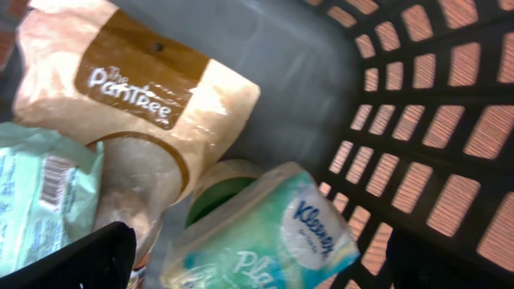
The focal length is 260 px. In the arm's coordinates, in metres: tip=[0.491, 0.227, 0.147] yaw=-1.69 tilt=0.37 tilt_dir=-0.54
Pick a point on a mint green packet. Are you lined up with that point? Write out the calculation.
Mint green packet: pixel (50, 168)
Where the gripper would land: (251, 226)
Offset right in the picture ≈ -0.102 m
Offset up in the picture ≈ 0.015 m
Picture right, in the arm's axes = (cos(yaw), sin(yaw)) = (cos(-1.69), sin(-1.69)) = (-0.119, -0.993)
Picture up, in the arm's axes = (-sin(yaw), cos(yaw)) = (0.993, -0.119)
Move = offset right * picture right + offset up * picture up = -0.102 * (-0.119, -0.993) + 0.015 * (0.993, -0.119) = (0.027, 0.100) m
Target = tip + move = (0.491, 0.227) + (0.027, 0.100) = (0.518, 0.327) m
Length of the move = sqrt(0.027^2 + 0.100^2) = 0.104 m
Lined up (within 0.02 m)? 0.104 >= 0.02, so no
